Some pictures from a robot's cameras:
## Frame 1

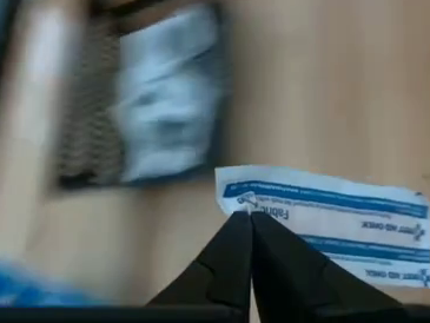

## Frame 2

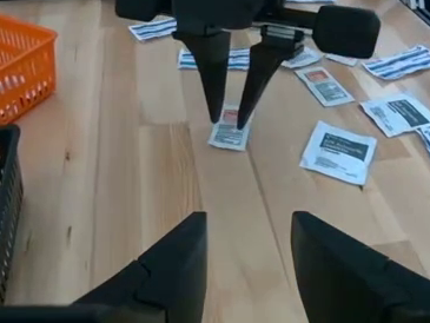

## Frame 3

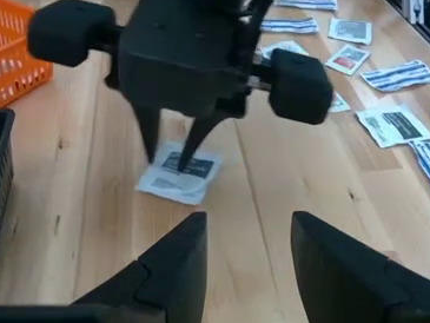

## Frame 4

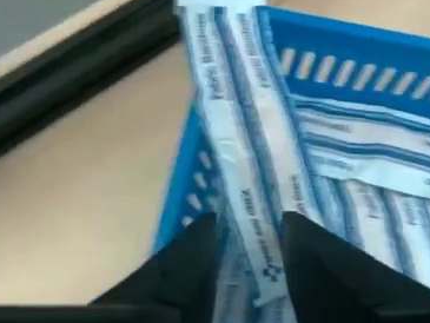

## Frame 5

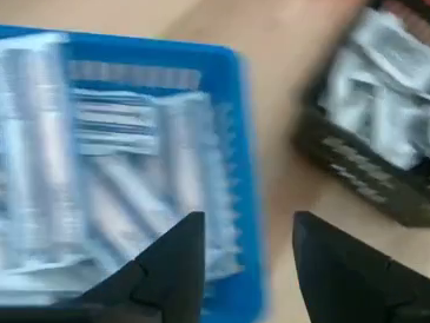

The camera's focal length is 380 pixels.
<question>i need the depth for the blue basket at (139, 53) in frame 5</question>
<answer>About 15.5 cm.</answer>
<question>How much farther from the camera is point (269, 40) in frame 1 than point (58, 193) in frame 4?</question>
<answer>8.1 cm.</answer>
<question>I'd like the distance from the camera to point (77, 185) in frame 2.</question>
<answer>About 29.3 cm.</answer>
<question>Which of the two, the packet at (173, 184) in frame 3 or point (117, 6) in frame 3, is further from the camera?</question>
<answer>Point (117, 6) in frame 3.</answer>
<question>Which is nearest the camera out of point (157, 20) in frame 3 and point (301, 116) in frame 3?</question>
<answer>Point (157, 20) in frame 3.</answer>
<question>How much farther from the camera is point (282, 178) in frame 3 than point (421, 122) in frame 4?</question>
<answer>16.1 cm.</answer>
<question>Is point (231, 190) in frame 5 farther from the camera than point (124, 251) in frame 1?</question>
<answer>Nope.</answer>
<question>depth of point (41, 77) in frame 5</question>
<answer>About 14.7 cm.</answer>
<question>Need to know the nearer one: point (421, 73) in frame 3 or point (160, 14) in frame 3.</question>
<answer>Point (160, 14) in frame 3.</answer>
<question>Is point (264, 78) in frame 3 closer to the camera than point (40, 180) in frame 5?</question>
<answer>Nope.</answer>
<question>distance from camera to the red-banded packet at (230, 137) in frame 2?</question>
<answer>About 33.3 cm.</answer>
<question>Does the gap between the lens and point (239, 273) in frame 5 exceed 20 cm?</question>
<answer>Nope.</answer>
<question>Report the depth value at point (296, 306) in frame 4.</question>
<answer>About 9.2 cm.</answer>
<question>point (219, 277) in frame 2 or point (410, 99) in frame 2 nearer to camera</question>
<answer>Point (219, 277) in frame 2.</answer>
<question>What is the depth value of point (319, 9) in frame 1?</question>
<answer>About 23.1 cm.</answer>
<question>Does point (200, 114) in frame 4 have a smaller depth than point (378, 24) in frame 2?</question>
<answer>Yep.</answer>
